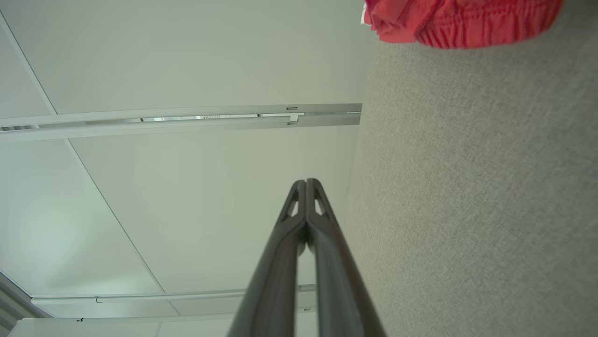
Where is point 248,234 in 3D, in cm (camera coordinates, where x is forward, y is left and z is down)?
(102.6, 22.9, 29.8)

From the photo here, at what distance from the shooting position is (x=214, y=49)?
62.3 centimetres

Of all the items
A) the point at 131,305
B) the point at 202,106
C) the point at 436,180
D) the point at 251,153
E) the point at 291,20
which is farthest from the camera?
the point at 131,305

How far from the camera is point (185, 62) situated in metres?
0.635

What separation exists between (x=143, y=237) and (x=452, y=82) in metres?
1.173

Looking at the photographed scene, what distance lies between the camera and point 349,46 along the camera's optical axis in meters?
0.657

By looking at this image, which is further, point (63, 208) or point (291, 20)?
point (63, 208)

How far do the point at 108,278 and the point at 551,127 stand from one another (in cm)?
154.7

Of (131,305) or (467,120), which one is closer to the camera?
(467,120)

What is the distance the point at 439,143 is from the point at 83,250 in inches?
53.91

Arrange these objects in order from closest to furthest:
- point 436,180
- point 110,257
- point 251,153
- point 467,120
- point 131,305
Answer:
point 467,120 < point 436,180 < point 251,153 < point 110,257 < point 131,305

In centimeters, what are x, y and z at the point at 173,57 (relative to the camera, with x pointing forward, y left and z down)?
(62.3, 34.6, -30.0)

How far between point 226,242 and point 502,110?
1075mm

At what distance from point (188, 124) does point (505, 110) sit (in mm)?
751

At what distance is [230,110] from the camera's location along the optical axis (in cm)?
71.3

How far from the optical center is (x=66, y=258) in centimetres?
98.4

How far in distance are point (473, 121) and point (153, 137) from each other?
829mm

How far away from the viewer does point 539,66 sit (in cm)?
11.5

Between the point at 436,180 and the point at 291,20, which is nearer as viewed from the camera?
the point at 436,180

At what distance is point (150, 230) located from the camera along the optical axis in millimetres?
949

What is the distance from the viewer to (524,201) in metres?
0.128

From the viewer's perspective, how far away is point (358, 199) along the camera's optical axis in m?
0.438

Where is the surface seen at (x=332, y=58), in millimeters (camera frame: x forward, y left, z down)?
(670, -95, -314)
